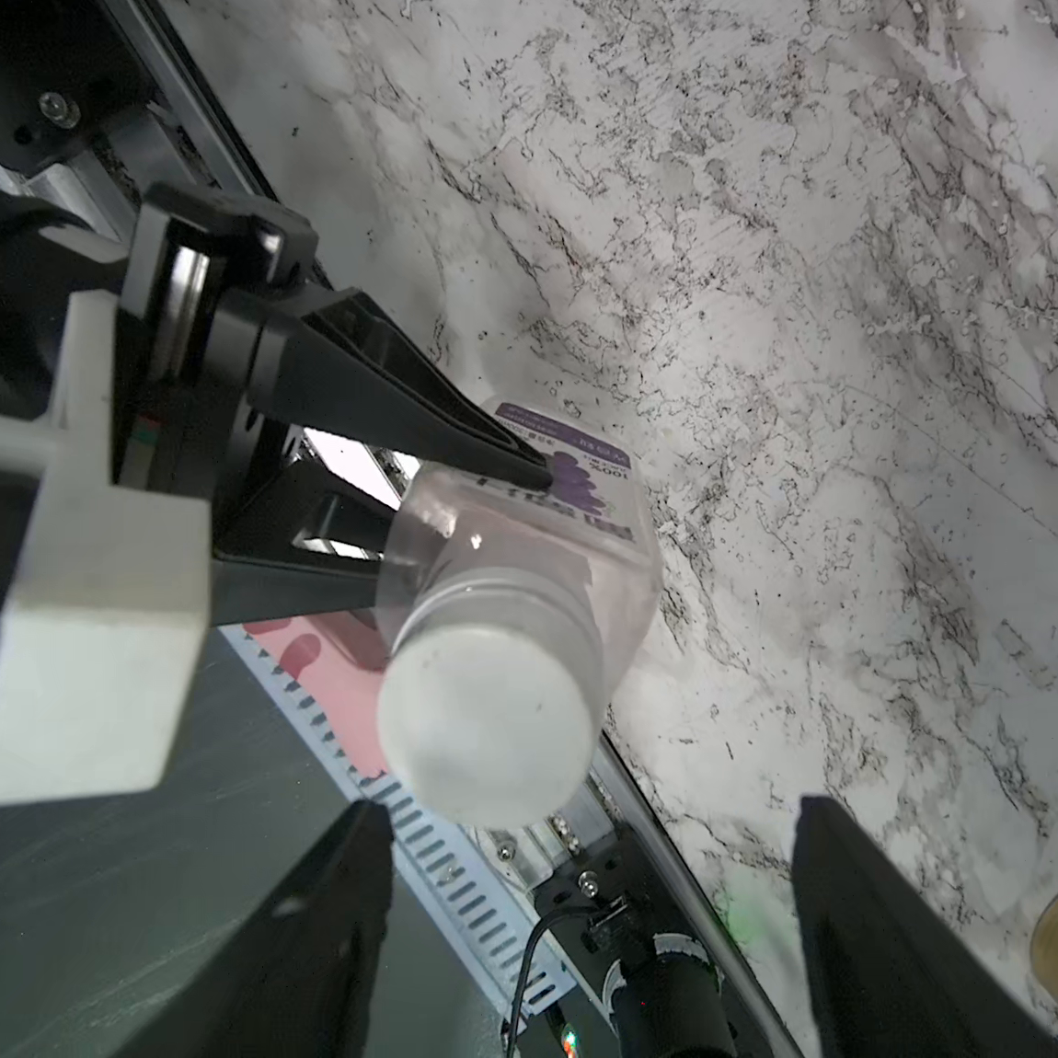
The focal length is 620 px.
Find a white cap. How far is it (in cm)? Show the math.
Location: (492, 676)
Endpoints: (388, 666), (598, 729)
Size in the image = sqrt((598 - 388)^2 + (729 - 666)^2) = 219 px
Real size ≈ 3.8 cm
Depth = focal length * real size / size in the image = 620 * 3.8 / 219 = 10.8 cm
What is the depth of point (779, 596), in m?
0.355
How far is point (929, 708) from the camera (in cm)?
38.4
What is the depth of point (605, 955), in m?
0.369
